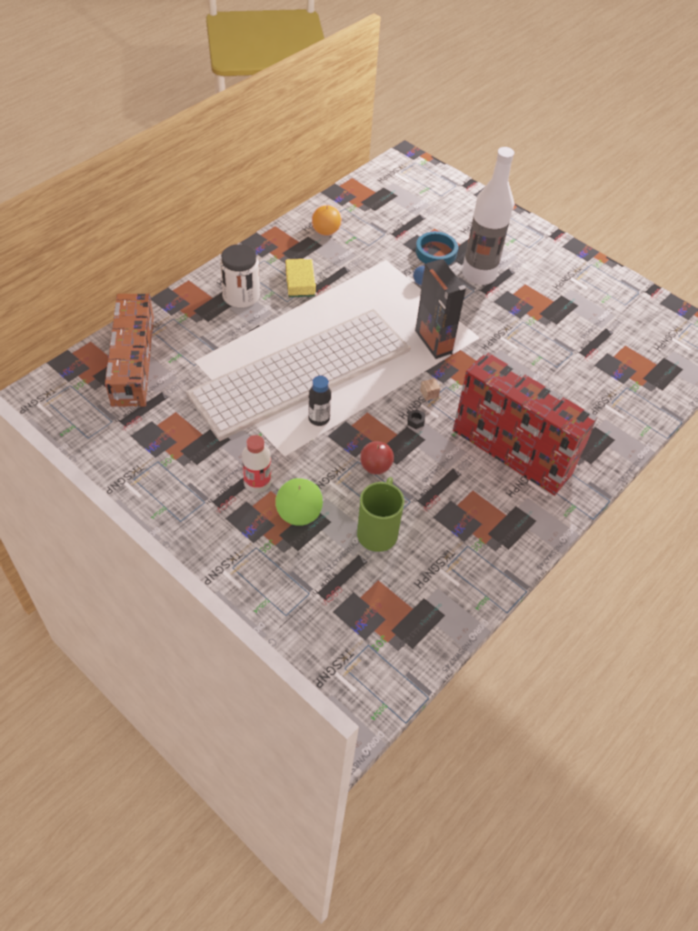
For the log: distance between the jar at [240, 275] and the block at [430, 389]? No need to be exact.
0.4 metres
If I'm looking through this camera, how far away is the bottle at [319, 401]? No need to be exact.
1.6 metres
If I'm looking through this camera, how far away is the block at [430, 389]? No need to be exact.
1.7 metres
Estimate how far from the lens the surface at [5, 834] is. No need to be exact.
2.1 metres
Quick check: how far is the bottle at [319, 401] from the surface at [606, 890]? No need to be exact.
1.4 metres
